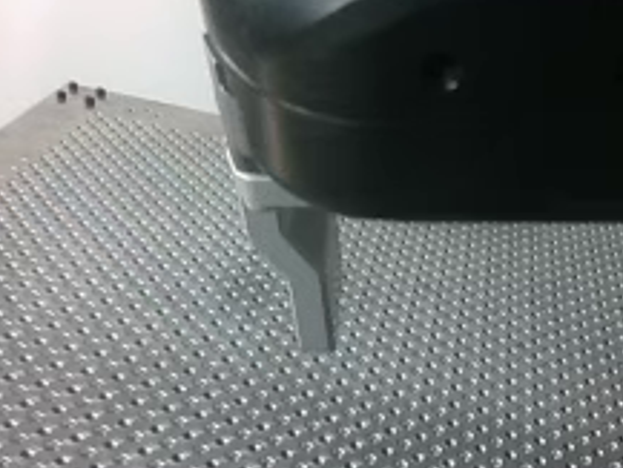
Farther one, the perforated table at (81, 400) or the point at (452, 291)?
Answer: Farther: the point at (452, 291)
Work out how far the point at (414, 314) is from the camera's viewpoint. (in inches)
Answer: It's about 26.9 inches away.
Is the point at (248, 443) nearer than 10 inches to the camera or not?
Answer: No
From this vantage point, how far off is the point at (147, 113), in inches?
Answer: It's 38.4 inches away.
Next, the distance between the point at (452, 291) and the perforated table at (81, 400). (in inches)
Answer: Close to 12.2 inches.
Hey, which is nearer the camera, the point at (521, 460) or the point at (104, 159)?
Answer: The point at (521, 460) is in front.
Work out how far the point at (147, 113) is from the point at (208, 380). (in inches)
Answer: Just about 18.1 inches.
